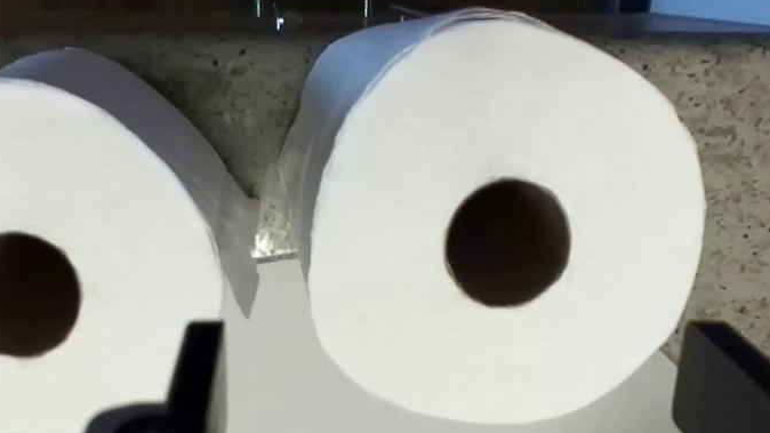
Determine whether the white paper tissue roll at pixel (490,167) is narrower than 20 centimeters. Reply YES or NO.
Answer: YES
